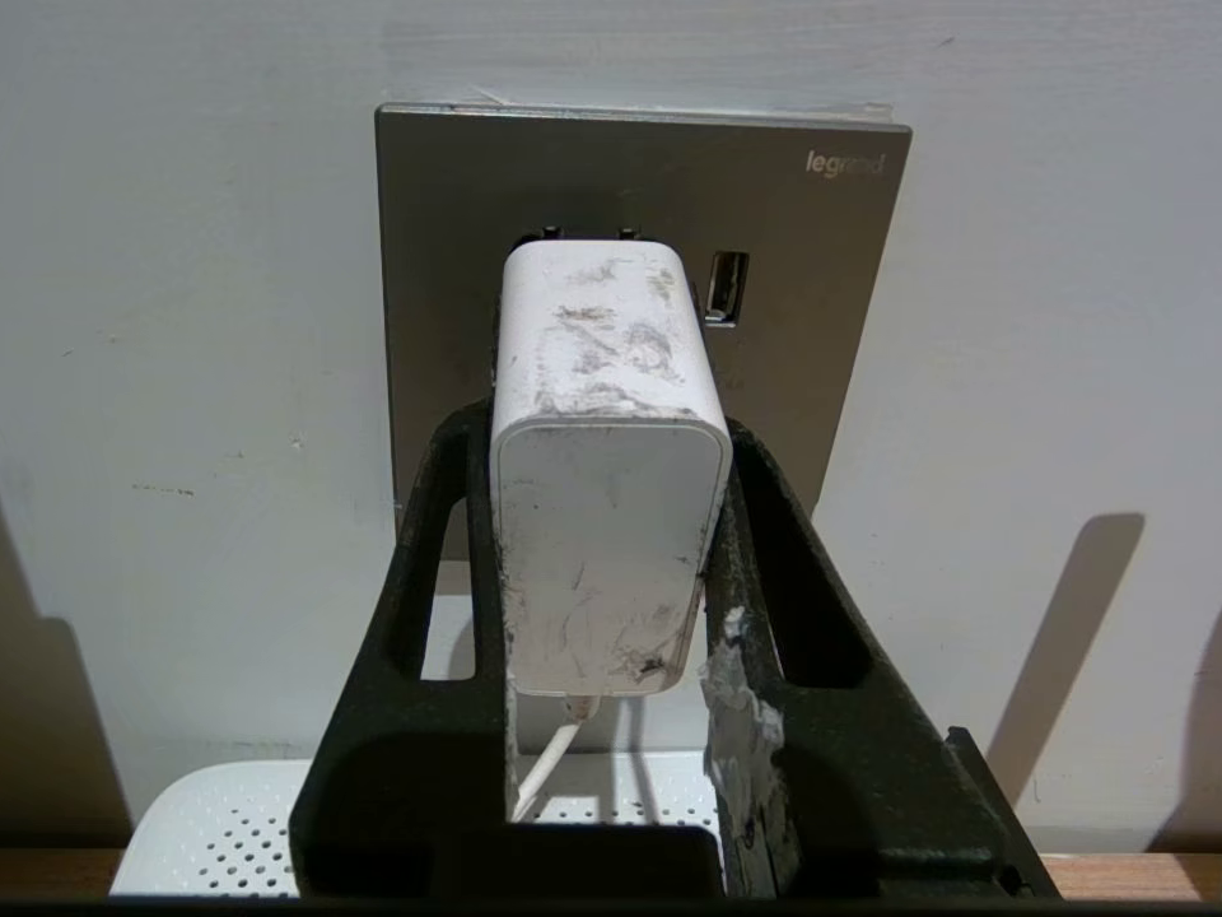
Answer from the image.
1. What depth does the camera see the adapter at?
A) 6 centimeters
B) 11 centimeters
B
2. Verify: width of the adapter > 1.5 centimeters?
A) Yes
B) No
A
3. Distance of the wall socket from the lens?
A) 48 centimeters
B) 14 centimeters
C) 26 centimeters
B
